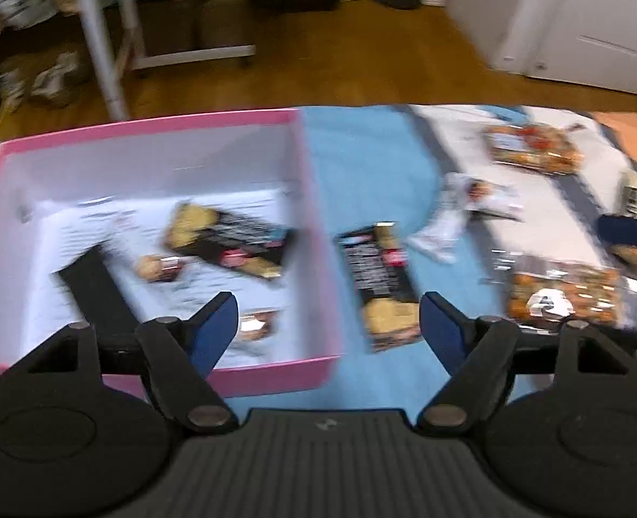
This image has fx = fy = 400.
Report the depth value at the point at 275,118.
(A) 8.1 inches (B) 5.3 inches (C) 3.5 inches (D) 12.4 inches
D
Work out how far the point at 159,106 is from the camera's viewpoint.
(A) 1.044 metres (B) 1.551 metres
A
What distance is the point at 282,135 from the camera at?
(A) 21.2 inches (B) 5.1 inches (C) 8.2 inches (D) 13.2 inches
D
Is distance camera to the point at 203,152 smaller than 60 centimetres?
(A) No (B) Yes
B
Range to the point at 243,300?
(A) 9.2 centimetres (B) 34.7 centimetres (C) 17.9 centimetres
B
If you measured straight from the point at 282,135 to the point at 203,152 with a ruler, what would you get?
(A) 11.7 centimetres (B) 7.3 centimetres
B
